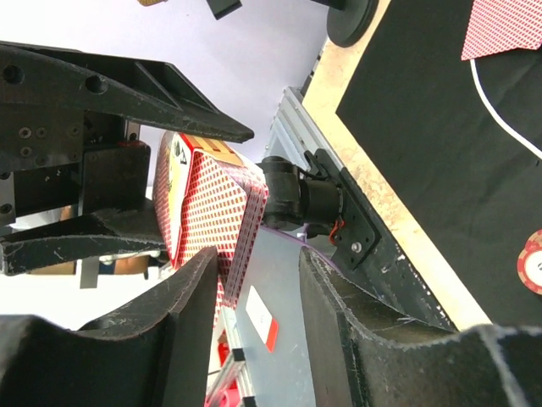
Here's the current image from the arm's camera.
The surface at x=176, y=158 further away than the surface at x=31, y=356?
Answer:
yes
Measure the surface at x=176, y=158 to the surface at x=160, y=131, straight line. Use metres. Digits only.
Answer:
0.564
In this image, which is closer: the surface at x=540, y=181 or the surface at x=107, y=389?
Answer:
surface at x=107, y=389
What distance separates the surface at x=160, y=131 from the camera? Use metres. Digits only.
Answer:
0.715
